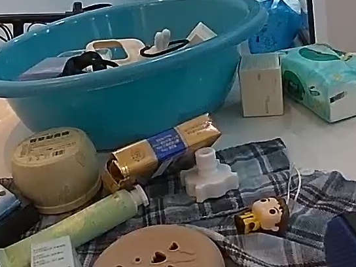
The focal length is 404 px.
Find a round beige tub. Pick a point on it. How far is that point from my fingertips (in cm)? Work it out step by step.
Where the fingertips would meet: at (155, 208), depth: about 12.9 cm
Round beige tub: at (57, 165), depth: about 29.3 cm
Forward = object depth - fingertip depth = 29.3 - 12.9 = 16.4 cm
Right of the fingertips: about -7.2 cm
Down from the fingertips: about 1.5 cm
Total distance = sqrt(forward^2 + right^2 + down^2) = sqrt(16.4^2 + (-7.2)^2 + 1.5^2) = 18.0 cm
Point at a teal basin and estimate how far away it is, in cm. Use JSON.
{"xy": [114, 84], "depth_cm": 30.9}
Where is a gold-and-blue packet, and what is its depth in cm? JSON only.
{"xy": [162, 150], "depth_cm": 28.3}
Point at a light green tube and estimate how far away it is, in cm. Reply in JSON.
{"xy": [74, 225], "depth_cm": 26.7}
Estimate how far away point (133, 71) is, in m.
0.309
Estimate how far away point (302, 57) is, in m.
0.403
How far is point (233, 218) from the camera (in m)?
0.268
